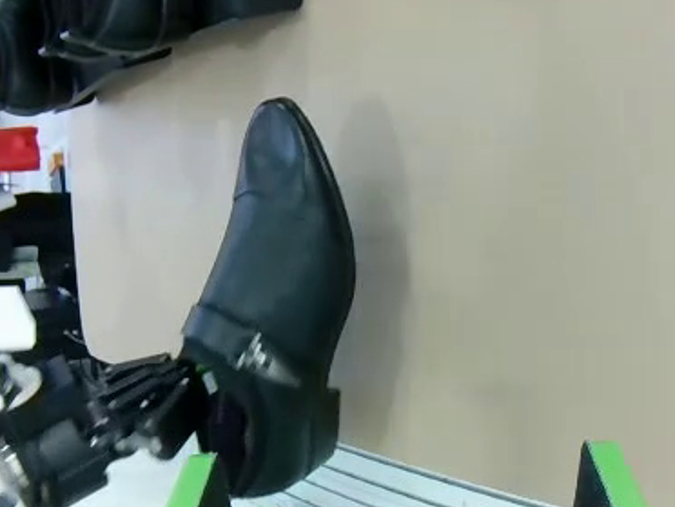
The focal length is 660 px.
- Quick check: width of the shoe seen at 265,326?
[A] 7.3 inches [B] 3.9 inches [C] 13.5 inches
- [B]
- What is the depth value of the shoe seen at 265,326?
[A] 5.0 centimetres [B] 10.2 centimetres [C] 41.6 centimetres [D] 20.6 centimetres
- [C]
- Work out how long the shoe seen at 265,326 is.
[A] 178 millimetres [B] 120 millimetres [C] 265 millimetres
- [C]
